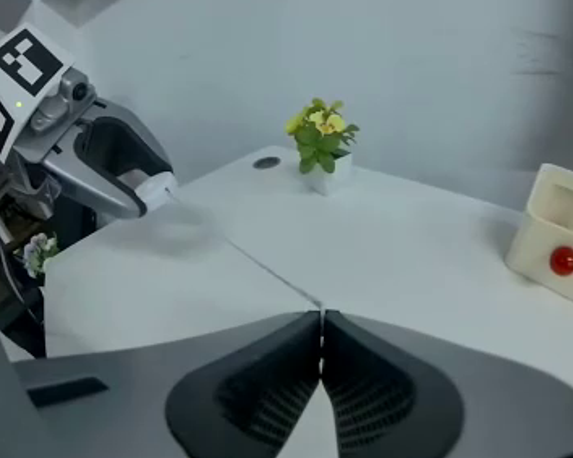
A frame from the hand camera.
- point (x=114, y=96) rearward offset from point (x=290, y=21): 34.6 cm
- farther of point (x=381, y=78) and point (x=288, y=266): point (x=381, y=78)
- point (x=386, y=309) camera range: 23.6 cm
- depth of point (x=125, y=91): 83.0 cm
